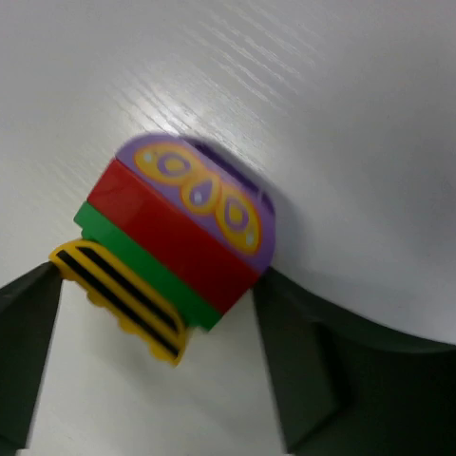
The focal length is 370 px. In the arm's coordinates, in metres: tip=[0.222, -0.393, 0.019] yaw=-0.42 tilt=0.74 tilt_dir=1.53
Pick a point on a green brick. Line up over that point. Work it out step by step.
Green brick: at (196, 311)
Going straight down, the gripper lands at: (156, 274)
Offset right in the image ≈ 0.022 m
Offset up in the image ≈ -0.003 m
Image right, in the arm's axes = (cos(yaw), sin(yaw)) = (cos(-0.42), sin(-0.42)) = (0.913, -0.408)
Image up, in the arm's axes = (-sin(yaw), cos(yaw)) = (0.408, 0.913)
Move = offset right × image right + offset up × image up = 0.022 × (0.913, -0.408) + (-0.003) × (0.408, 0.913) = (0.019, -0.012) m
New position = tip + move = (0.222, -0.393) + (0.019, -0.012) = (0.241, -0.405) m
Distance to move = √(0.019² + (-0.012)²) = 0.022 m
Already lined up (within 0.02 m)? 0.022 ≥ 0.02, so no
